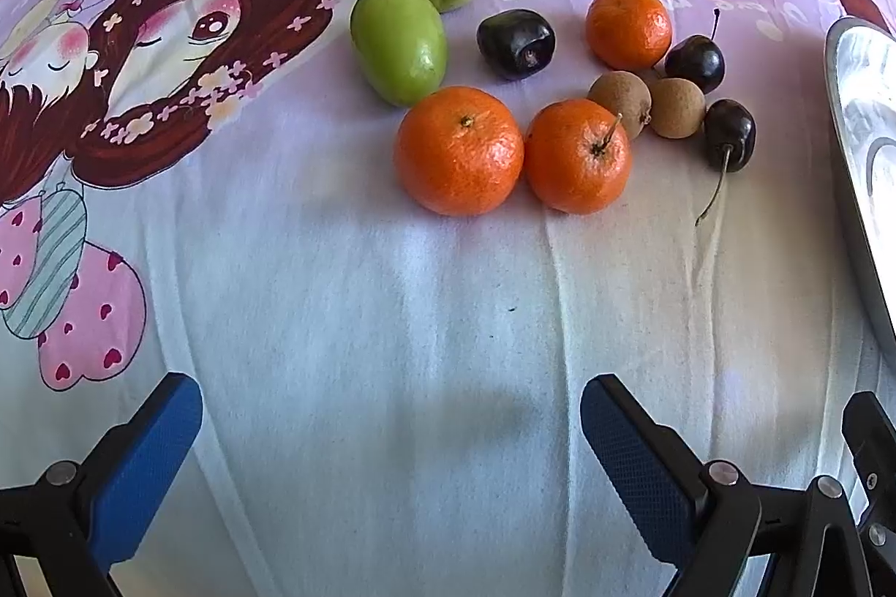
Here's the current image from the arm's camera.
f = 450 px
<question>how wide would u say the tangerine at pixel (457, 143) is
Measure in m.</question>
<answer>0.048m</answer>
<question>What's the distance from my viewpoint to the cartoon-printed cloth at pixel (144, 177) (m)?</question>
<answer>0.207m</answer>
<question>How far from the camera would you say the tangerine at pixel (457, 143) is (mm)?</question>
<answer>150mm</answer>
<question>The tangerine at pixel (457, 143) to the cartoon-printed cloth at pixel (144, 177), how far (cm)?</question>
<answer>16.1cm</answer>
